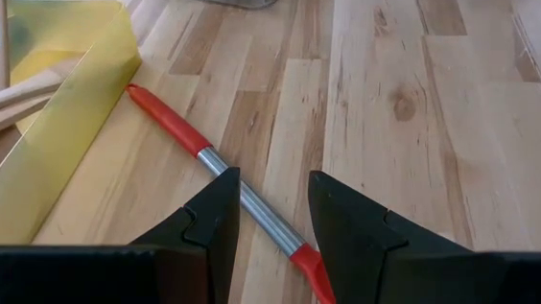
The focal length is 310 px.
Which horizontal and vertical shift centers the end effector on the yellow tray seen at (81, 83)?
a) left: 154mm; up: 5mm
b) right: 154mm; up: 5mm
a)
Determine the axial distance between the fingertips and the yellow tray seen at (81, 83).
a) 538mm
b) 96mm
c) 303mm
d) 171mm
d)
